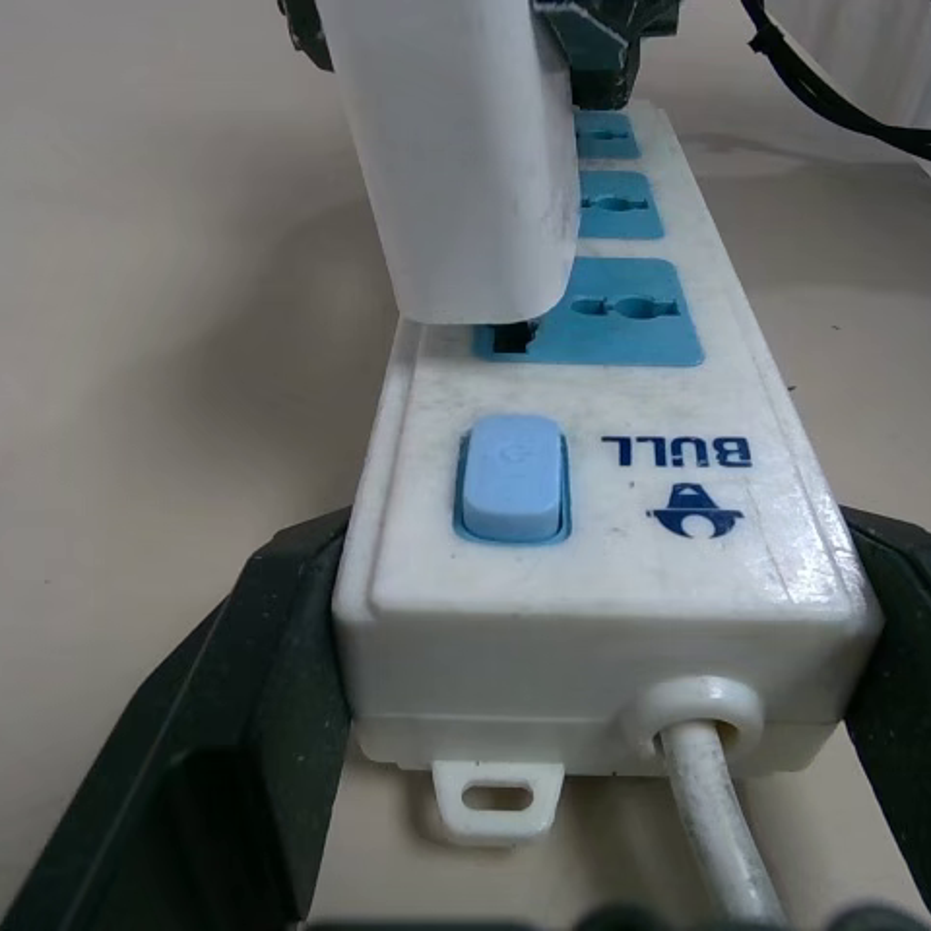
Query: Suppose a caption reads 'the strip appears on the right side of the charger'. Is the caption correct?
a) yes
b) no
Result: a
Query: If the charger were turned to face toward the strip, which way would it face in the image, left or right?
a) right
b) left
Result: a
